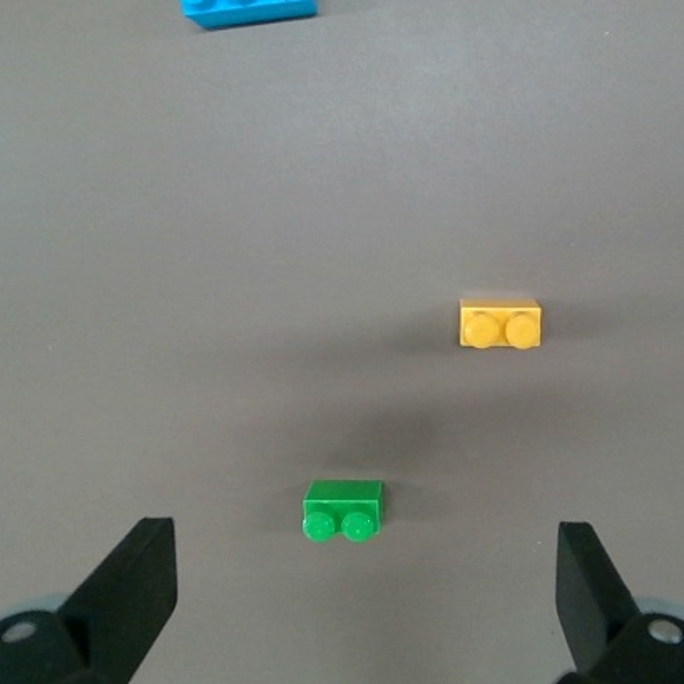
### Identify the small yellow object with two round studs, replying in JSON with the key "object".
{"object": "toy building brick"}

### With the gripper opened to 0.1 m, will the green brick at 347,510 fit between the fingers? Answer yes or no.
Yes

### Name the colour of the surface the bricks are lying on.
Grey

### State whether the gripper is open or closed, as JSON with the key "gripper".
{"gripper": "open"}

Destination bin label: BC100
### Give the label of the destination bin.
BC100

